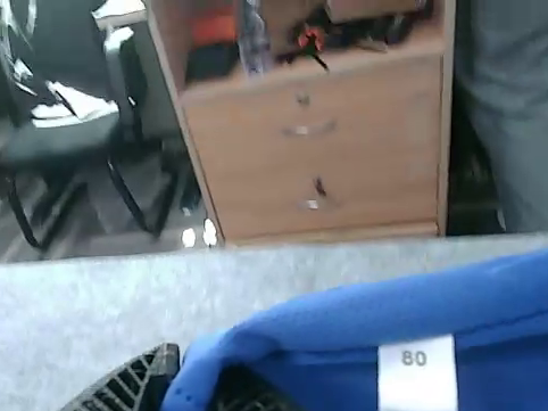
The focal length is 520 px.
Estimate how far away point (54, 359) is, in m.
0.401
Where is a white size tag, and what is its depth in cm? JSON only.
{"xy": [416, 377], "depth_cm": 11.4}
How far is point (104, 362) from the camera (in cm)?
38.5
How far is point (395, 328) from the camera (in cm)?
11.4
